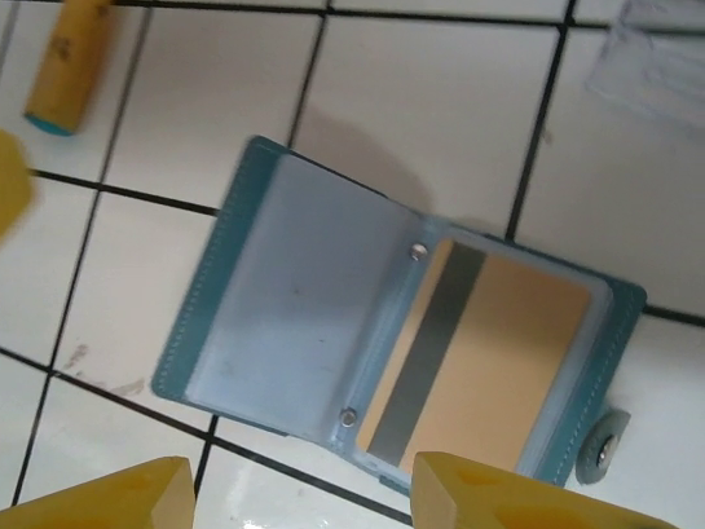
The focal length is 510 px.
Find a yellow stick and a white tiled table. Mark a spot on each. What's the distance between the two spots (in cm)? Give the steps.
Yellow stick: at (71, 48), depth ≈ 25.3 cm
White tiled table: at (422, 92), depth ≈ 21.1 cm
Difference across the image ≈ 16.9 cm
Depth difference = 25.3 − 21.1 = 4.2 cm
Total distance = √(difference across the image² + depth difference²) = √(16.9² + 4.2²) = 17.4 cm
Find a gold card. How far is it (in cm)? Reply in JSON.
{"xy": [485, 365], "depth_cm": 18.2}
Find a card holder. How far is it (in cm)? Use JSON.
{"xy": [304, 314], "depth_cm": 19.1}
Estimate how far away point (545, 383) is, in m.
0.18
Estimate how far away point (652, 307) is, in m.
0.17
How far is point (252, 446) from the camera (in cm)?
22.2
